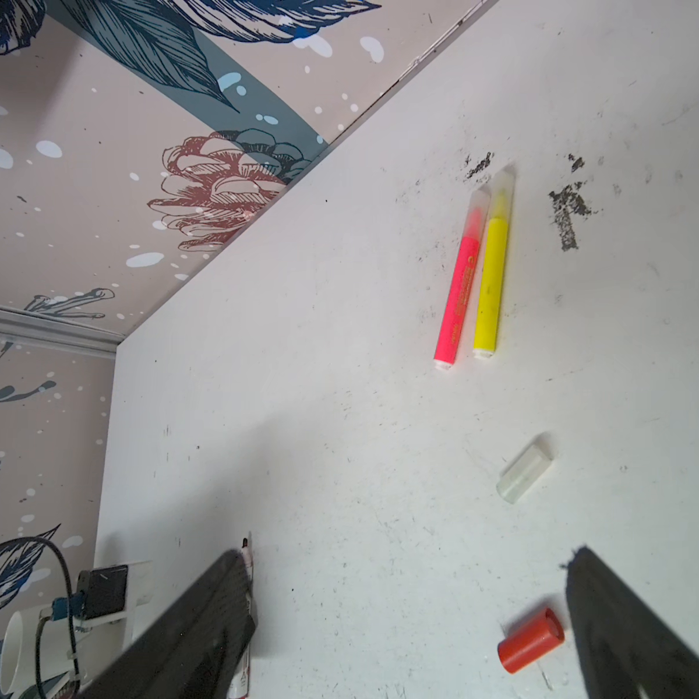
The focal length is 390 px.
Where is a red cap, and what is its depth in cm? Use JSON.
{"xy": [539, 636], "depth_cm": 22.3}
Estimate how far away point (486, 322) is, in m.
0.281
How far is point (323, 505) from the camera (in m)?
0.359
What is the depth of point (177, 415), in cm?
56.2
